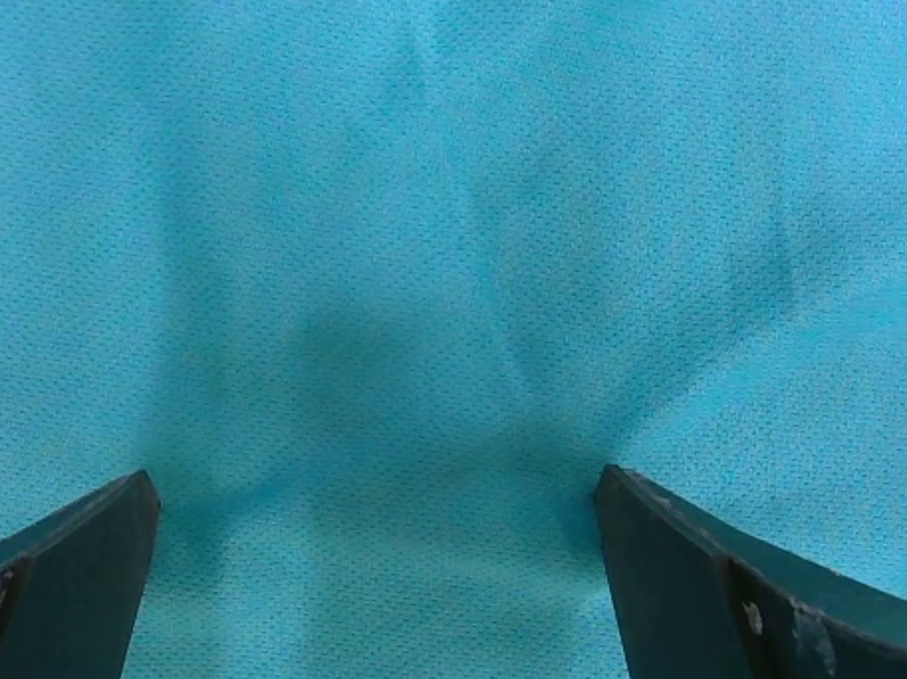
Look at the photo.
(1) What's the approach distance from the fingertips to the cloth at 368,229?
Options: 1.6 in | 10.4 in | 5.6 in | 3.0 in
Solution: 1.6 in
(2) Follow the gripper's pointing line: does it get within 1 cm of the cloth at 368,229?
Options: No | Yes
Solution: No
